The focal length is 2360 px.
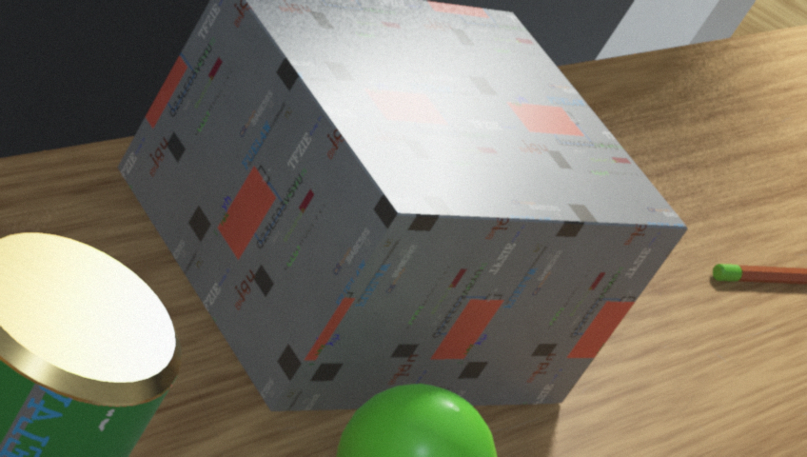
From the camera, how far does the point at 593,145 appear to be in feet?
3.053

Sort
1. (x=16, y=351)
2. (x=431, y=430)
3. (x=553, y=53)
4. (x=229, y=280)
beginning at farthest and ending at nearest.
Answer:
(x=553, y=53), (x=229, y=280), (x=431, y=430), (x=16, y=351)

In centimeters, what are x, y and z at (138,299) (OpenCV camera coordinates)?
(-7.4, 2.0, 65.4)

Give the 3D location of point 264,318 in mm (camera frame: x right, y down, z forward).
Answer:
(-51, 33, 863)

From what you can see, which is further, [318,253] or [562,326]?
[562,326]

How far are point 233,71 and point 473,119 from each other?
0.093 metres

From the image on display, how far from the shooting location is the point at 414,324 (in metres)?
0.866

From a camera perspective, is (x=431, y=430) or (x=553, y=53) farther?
(x=553, y=53)

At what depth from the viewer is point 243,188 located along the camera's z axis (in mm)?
875

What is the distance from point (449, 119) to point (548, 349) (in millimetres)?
106

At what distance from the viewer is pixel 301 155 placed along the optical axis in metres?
0.851

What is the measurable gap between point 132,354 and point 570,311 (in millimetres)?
314

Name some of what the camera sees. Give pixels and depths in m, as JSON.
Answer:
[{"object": "box", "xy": [394, 202], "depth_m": 0.817}]

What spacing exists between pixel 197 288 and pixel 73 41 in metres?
0.349

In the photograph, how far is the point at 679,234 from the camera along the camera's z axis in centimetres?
91.6

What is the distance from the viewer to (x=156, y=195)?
914 mm

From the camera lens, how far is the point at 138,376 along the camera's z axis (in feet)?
2.057

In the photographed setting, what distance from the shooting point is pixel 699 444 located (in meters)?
0.994
